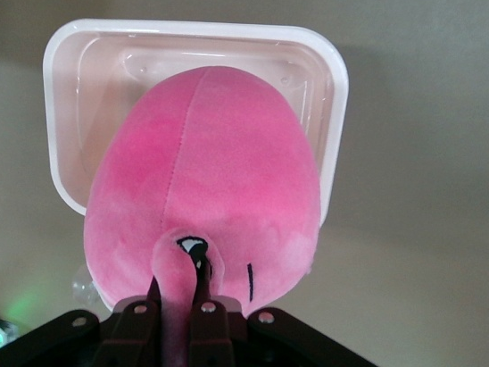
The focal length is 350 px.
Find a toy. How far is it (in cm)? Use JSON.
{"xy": [206, 172], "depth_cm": 16.7}
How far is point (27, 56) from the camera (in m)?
0.55
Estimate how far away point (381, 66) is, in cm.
43.1
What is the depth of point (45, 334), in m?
0.10
